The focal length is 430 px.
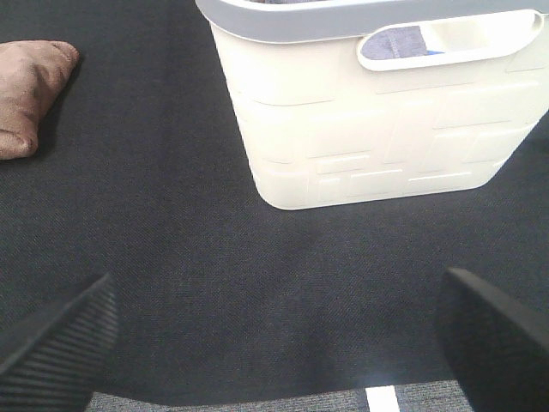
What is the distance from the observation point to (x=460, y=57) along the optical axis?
224 millimetres

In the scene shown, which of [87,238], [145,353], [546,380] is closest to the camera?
[546,380]

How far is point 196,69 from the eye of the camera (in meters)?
0.485

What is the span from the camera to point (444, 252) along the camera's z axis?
0.349 metres

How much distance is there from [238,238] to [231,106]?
15.6cm

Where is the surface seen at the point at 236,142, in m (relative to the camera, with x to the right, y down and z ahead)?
(-0.038, -0.048, 0.423)

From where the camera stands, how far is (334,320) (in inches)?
12.71

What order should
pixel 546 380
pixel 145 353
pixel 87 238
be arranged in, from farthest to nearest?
pixel 87 238, pixel 145 353, pixel 546 380

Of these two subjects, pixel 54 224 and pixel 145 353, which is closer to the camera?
pixel 145 353

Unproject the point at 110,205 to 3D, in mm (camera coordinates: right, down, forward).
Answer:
(-148, 13, 388)

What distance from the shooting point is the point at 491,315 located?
0.086 meters

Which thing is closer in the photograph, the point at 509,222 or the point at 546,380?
the point at 546,380

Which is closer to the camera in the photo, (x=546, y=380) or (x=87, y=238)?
(x=546, y=380)

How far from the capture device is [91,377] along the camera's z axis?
0.092m

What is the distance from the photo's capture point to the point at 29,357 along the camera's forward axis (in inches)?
2.87

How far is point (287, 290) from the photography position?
1.106 ft

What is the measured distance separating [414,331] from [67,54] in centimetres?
45.2

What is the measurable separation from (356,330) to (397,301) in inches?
1.55

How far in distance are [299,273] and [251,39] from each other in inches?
7.88

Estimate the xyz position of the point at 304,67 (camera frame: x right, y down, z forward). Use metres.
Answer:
(0.015, -0.063, 0.220)

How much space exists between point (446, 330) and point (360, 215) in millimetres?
272

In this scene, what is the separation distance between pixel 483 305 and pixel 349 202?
0.932ft

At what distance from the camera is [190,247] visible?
14.22 inches
